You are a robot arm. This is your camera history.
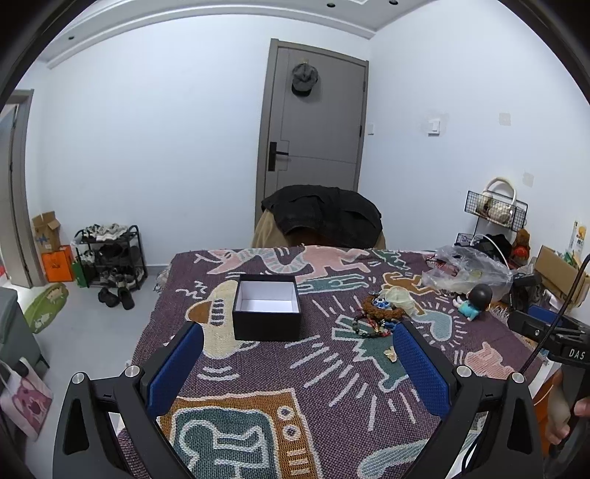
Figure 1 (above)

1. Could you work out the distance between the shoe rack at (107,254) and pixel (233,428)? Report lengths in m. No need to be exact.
Around 1.9 m
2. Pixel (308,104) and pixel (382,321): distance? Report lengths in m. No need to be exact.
Around 1.8 m
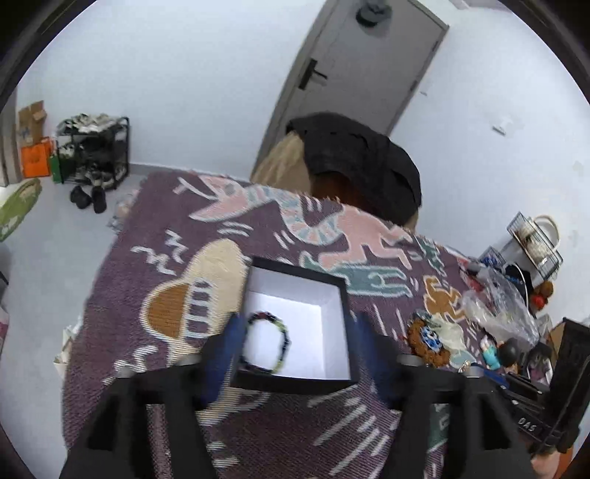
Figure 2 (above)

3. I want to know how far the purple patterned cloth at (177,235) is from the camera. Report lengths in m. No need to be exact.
Around 0.3 m
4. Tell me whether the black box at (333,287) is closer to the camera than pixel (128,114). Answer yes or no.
Yes
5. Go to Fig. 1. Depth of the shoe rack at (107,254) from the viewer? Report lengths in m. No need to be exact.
Around 1.4 m
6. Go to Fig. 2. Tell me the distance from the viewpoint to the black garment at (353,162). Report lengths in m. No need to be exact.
Around 0.6 m
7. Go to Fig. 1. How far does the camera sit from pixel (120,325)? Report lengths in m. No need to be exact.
Around 1.2 m
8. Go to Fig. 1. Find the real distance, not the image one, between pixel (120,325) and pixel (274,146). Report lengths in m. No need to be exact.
Around 1.8 m
